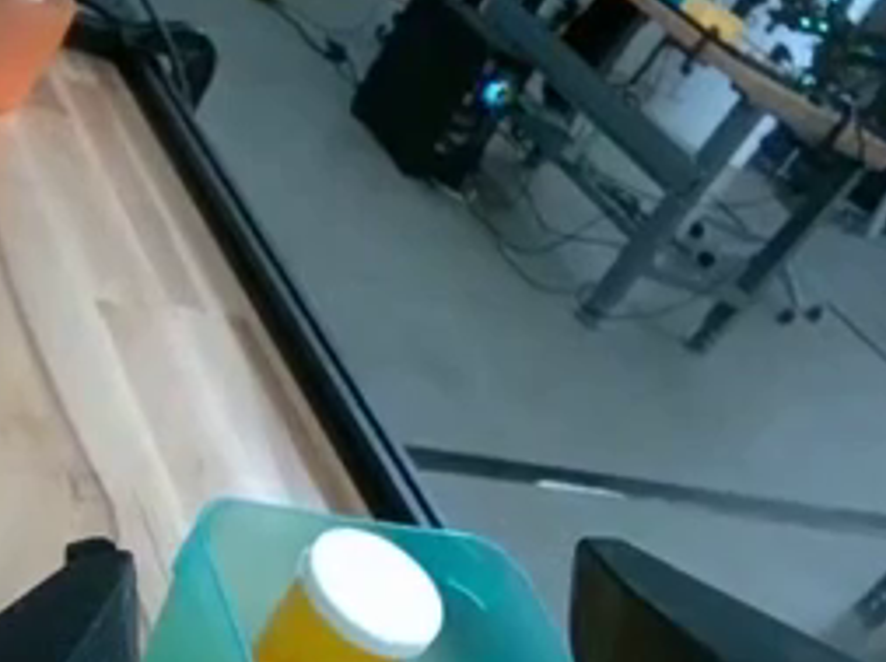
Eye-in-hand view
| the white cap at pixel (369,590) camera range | 33.9 cm |
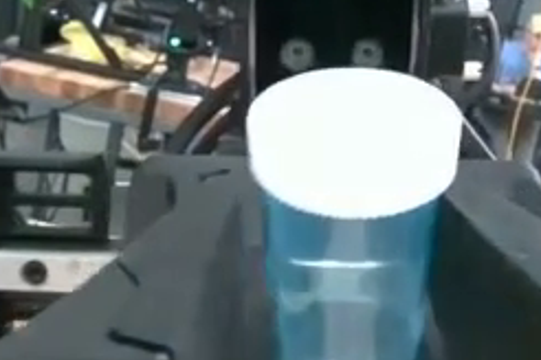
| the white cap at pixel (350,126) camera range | 8.9 cm |
